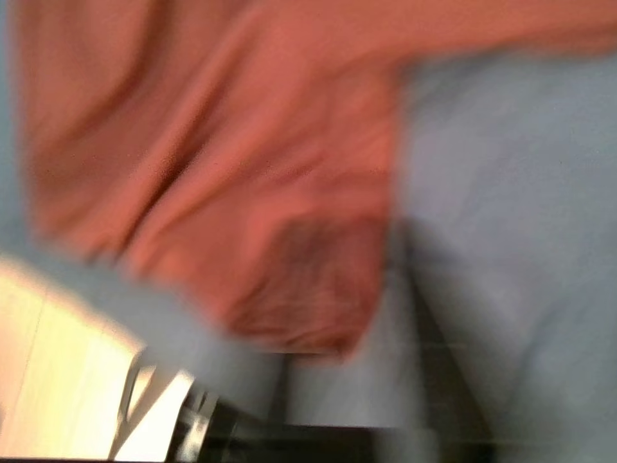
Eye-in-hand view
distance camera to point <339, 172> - 20 centimetres.
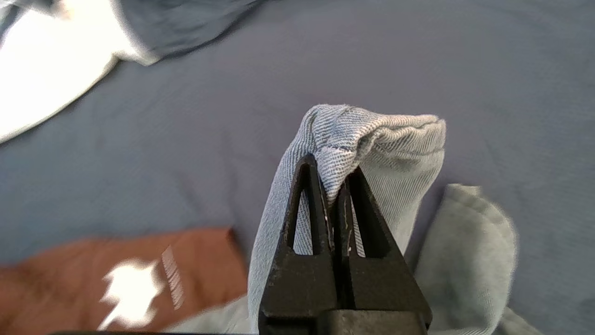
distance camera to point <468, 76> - 41 centimetres.
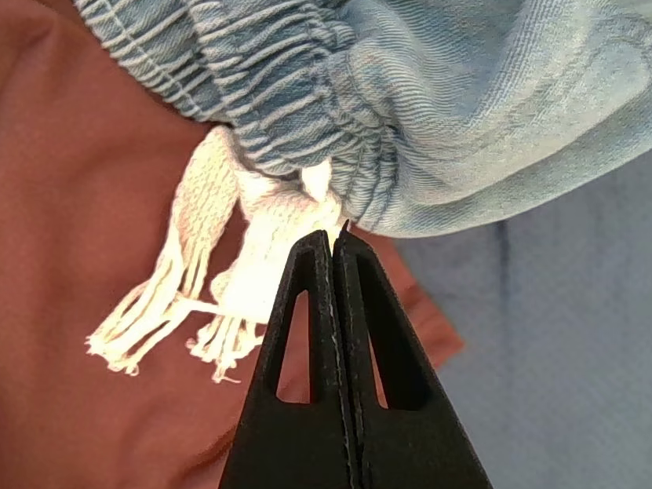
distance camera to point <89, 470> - 20 centimetres.
